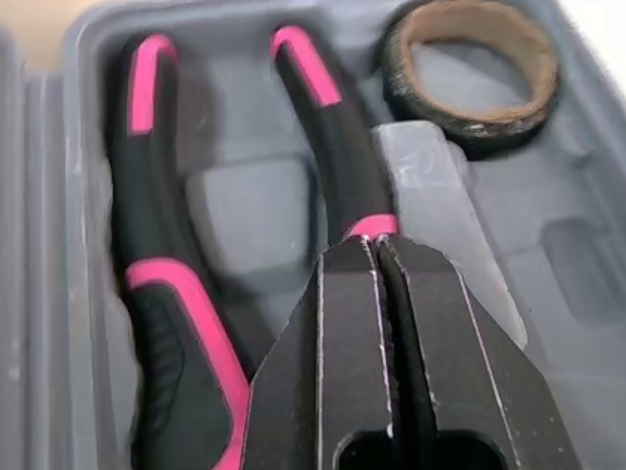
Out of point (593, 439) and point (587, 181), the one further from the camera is point (587, 181).
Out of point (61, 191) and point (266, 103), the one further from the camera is point (266, 103).
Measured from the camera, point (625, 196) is 11.6 cm away.
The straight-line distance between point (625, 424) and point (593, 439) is 0.7 cm.
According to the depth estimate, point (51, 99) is 11.8 cm from the camera.
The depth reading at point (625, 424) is 10.0 cm.
